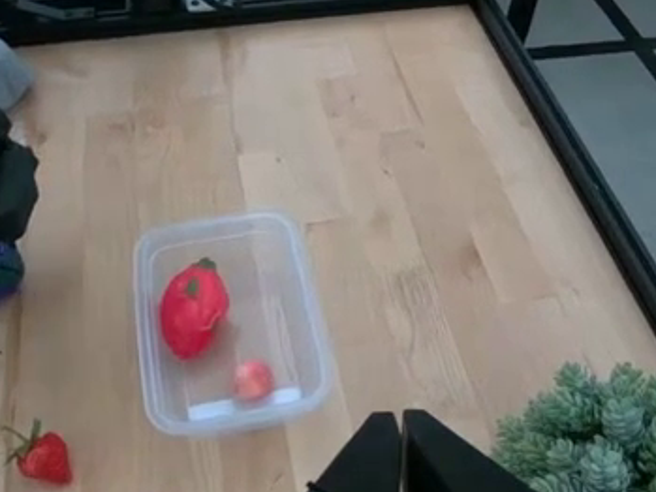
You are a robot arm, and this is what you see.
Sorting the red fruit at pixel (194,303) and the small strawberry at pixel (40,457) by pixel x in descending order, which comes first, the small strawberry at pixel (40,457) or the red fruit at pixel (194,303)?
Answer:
the red fruit
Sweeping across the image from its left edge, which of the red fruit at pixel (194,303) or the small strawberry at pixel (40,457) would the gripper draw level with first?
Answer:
the small strawberry
